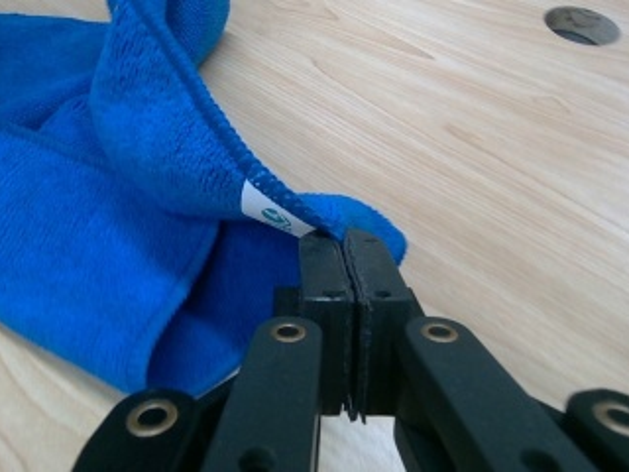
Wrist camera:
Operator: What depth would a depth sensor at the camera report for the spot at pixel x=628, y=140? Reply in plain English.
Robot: Approximately 23.5 cm.
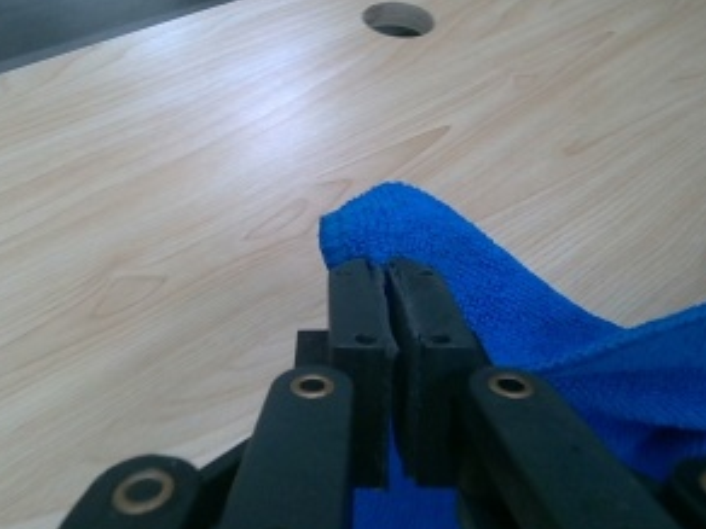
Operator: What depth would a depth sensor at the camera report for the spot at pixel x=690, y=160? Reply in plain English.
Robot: Approximately 28.9 cm.
